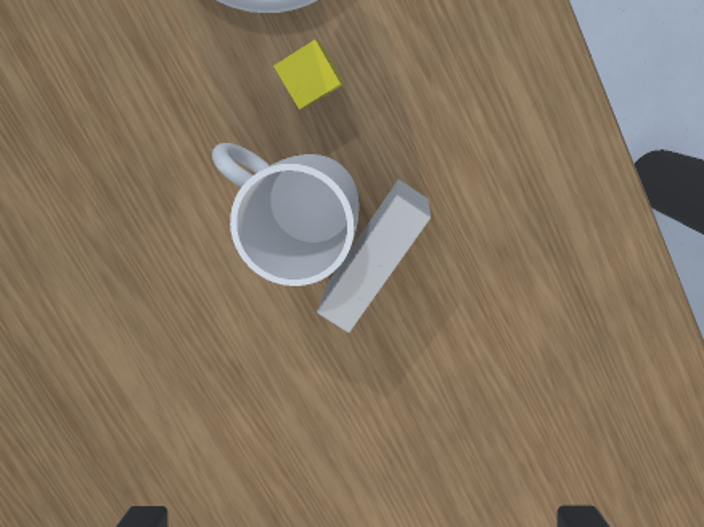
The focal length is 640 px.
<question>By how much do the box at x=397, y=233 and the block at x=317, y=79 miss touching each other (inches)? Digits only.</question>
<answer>2.8</answer>
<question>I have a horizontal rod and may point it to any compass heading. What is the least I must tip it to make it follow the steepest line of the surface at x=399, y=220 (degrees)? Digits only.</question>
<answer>0</answer>
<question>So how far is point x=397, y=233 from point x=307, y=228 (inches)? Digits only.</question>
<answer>3.4</answer>
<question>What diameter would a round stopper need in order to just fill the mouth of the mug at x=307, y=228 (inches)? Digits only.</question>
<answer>2.5</answer>
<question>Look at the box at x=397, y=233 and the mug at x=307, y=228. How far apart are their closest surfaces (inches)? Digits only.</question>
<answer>0.2</answer>
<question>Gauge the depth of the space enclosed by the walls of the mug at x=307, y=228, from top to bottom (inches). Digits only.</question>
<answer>3.0</answer>
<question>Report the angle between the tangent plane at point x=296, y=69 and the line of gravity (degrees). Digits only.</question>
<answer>90</answer>
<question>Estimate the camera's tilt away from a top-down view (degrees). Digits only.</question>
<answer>17</answer>
